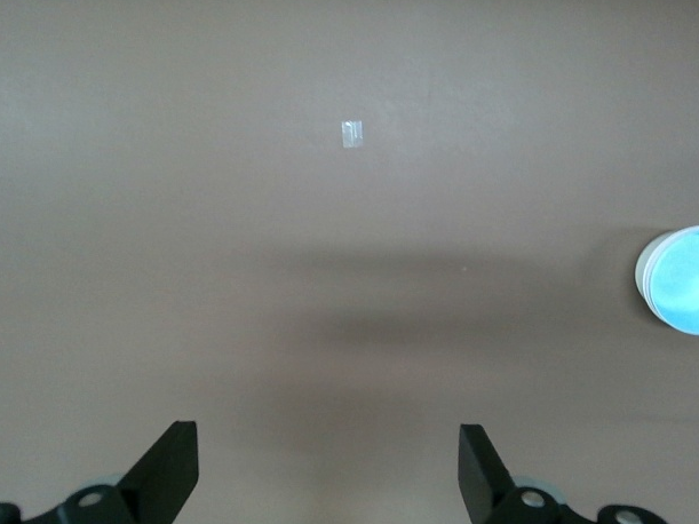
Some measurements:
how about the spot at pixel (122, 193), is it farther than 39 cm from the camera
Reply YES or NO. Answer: YES
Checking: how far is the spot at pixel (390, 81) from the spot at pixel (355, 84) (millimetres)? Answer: Roughly 42 mm in a straight line.
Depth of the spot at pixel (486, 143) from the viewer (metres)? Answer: 0.516 m.
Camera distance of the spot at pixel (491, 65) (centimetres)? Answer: It's 49.7 cm away.
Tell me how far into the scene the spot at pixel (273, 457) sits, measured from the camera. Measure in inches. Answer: I'd estimate 25.6 in.
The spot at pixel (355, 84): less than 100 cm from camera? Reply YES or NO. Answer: YES
